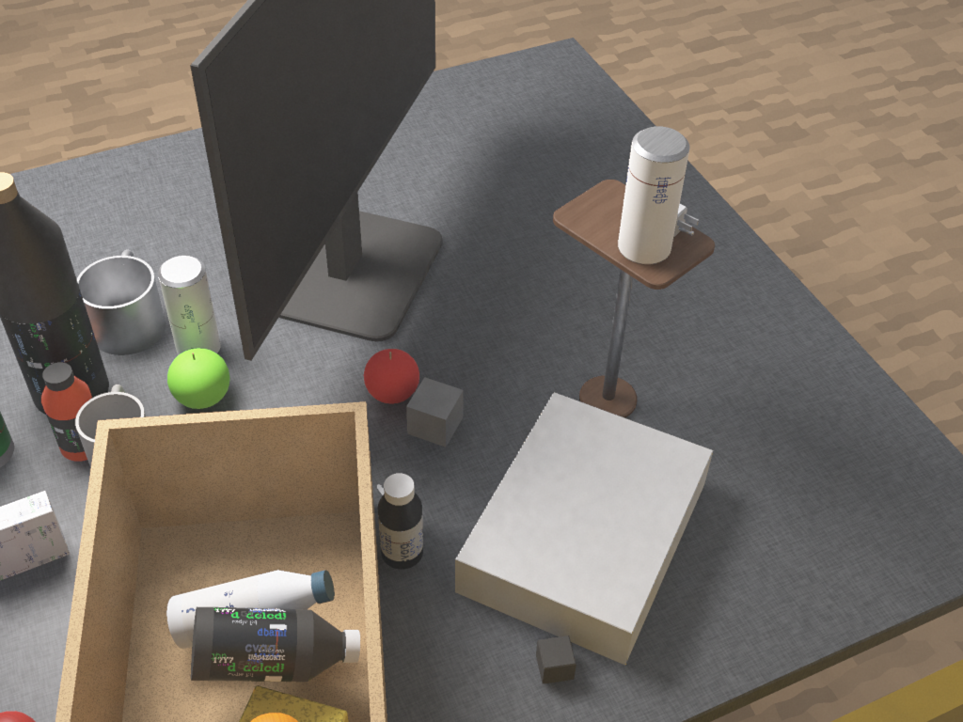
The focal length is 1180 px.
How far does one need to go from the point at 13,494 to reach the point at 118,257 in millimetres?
318

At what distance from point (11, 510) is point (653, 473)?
658mm

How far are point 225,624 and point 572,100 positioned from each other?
3.494 ft

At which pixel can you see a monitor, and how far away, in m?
(309, 159), 1.277 m

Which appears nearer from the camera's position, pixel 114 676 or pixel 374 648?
pixel 374 648

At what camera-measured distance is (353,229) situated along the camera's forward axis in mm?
1500

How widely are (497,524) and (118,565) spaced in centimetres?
37.4

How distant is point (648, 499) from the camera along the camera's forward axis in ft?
4.040

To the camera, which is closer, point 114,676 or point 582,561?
point 114,676

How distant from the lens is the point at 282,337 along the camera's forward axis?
4.809 ft

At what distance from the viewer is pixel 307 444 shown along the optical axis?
119.3 centimetres

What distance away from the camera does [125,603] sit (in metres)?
1.164

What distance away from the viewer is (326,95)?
127.9 centimetres

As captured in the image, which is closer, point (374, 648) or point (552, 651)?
point (374, 648)

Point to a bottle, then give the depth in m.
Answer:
(249,596), 1.116 m

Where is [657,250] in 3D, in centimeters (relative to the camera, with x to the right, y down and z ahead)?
(17.3, -10.8, 115.7)

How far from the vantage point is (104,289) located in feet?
4.811

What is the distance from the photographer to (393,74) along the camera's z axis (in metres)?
1.475

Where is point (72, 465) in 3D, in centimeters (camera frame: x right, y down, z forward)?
(-45.7, 11.7, 132.4)
